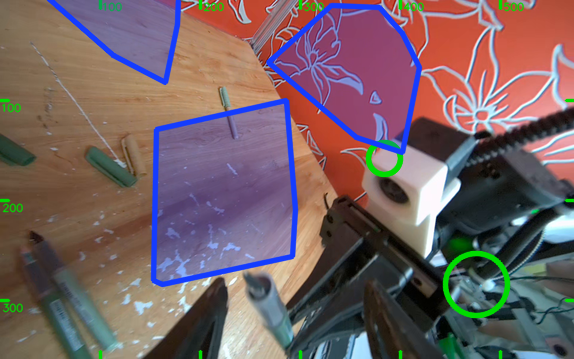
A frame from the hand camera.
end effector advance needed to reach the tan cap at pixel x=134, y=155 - 190 millimeters
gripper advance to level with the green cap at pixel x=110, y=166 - 158 millimeters
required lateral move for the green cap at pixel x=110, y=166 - Left
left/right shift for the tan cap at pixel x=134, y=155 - Left 211 millimeters
